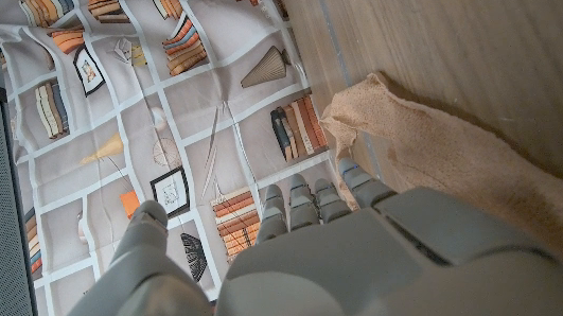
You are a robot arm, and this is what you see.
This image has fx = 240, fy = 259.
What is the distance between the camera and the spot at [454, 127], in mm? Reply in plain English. The range from the camera to the spot at [454, 127] is 143 mm.
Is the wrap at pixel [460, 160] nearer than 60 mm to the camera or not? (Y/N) N
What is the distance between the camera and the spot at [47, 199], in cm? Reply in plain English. The z-distance from the camera to the spot at [47, 199] is 60 cm.
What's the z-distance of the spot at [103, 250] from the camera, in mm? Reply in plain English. The estimated depth of the spot at [103, 250] from the camera is 571 mm.
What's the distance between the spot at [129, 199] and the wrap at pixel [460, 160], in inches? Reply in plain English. The estimated distance from the wrap at pixel [460, 160] to the spot at [129, 199] is 26 in.
